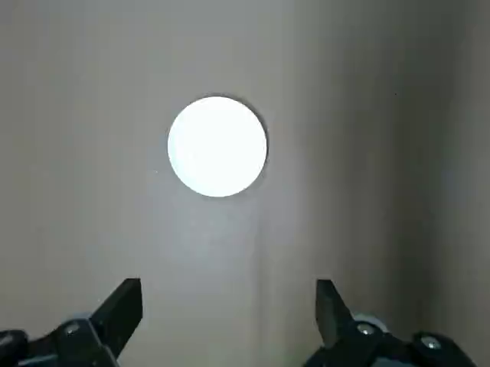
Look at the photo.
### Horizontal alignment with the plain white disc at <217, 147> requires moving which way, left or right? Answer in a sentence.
Measured against the claw, the plain white disc at <217, 147> lies left.

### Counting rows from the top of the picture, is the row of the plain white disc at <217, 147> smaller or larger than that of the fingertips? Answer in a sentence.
The row number is smaller for the plain white disc at <217, 147>.

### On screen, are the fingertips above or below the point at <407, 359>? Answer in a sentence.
In the camera image, the fingertips are above the point at <407, 359>.

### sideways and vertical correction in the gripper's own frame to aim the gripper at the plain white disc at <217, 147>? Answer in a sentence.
To line the gripper up with the plain white disc at <217, 147> in its own frame, it should move 5.3 centimeters to the left and 7.4 centimeters up.

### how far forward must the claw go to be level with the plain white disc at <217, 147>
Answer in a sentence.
Along where the gripper points, the separation between its tips and the plain white disc at <217, 147> is 42.2 centimeters.

